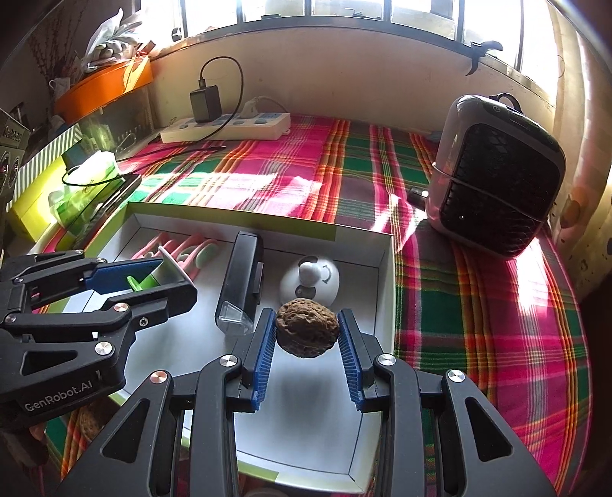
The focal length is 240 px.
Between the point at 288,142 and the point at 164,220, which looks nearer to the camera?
the point at 164,220

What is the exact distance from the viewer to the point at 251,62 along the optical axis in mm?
335

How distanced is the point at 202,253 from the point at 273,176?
132 millimetres

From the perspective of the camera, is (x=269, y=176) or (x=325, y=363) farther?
(x=269, y=176)

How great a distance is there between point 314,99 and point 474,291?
41.6 centimetres

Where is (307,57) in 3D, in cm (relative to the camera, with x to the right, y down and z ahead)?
(0.6, -36.3, 31.5)

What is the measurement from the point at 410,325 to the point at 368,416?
0.07 metres

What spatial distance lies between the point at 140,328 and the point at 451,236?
9.21 inches

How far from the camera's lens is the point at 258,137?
32.6 cm

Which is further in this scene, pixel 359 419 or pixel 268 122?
pixel 268 122

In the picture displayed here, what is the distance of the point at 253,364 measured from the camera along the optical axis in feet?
0.25

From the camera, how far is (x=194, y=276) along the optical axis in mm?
164

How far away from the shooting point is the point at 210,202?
0.23 meters

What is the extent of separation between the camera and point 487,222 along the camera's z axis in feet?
0.49

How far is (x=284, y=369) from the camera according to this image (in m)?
0.12

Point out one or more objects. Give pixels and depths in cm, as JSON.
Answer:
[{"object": "white tray", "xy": [306, 432], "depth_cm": 10.0}]

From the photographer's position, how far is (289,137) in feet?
1.10

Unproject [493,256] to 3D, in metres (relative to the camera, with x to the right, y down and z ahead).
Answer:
(0.178, 0.000, 0.169)
